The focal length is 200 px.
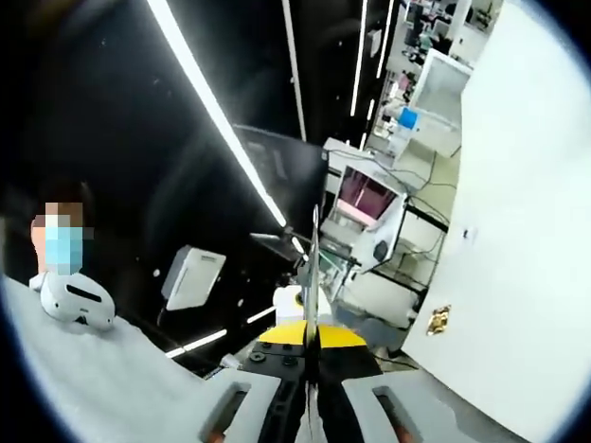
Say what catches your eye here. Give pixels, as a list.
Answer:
- white door [525, 232]

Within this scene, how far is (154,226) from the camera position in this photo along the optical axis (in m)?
1.851

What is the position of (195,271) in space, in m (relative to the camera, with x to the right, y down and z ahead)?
(-1.257, 0.601, 2.233)

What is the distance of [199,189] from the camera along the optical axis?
2.260 m

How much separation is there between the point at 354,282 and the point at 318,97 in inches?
141.21

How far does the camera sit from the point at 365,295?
1.578 metres

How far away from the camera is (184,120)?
5.396ft

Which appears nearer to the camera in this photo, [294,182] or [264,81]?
[294,182]

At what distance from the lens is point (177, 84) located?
4.420 feet

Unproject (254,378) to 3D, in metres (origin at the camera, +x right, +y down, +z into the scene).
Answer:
(-0.015, 0.052, 0.051)

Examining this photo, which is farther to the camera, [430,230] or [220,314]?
[220,314]

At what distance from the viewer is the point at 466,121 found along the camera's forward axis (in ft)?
1.628

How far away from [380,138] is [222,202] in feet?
15.605

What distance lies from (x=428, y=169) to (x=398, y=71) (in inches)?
143.08

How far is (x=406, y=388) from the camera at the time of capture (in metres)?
0.039

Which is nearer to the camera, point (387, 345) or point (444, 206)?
point (387, 345)

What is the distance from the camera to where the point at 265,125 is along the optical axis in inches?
108.92

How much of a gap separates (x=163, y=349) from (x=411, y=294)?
12.347ft
